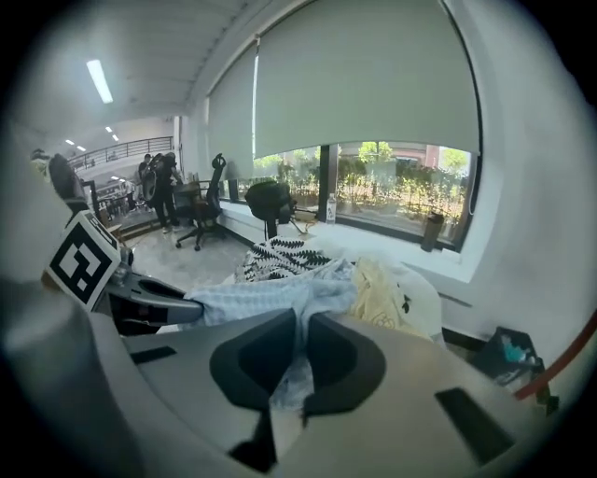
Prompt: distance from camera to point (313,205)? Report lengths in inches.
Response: 46.2

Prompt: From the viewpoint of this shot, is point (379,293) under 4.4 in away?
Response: no

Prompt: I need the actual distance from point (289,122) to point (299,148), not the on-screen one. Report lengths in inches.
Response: 9.7

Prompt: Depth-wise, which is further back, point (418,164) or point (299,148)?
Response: point (299,148)

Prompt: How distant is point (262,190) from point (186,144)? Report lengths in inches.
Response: 137.7

